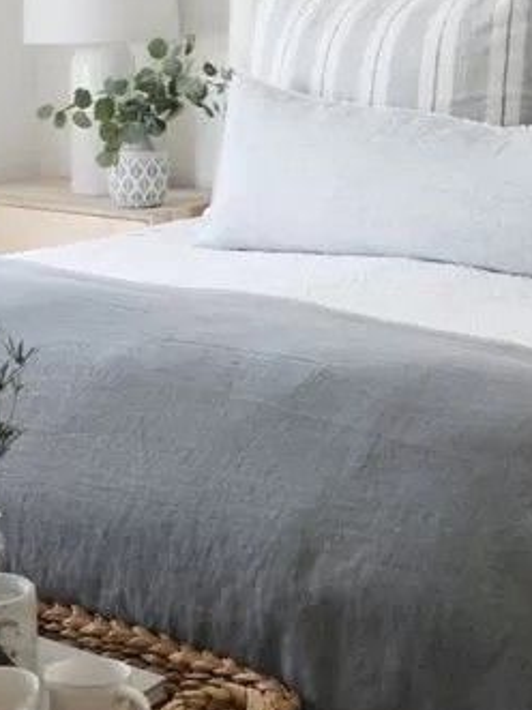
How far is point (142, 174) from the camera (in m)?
3.74
